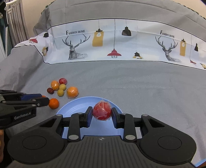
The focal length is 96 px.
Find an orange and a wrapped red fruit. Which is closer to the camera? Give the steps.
Orange: pixel (54, 103), depth ≈ 28.4 cm
Wrapped red fruit: pixel (102, 112), depth ≈ 12.7 cm
Compare the depths: 12.7 < 28.4
Closer to the camera: wrapped red fruit
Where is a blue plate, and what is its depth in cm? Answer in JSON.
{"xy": [72, 110], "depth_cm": 27.7}
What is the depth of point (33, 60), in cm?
41.4
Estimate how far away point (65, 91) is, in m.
0.35
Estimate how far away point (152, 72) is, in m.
0.40
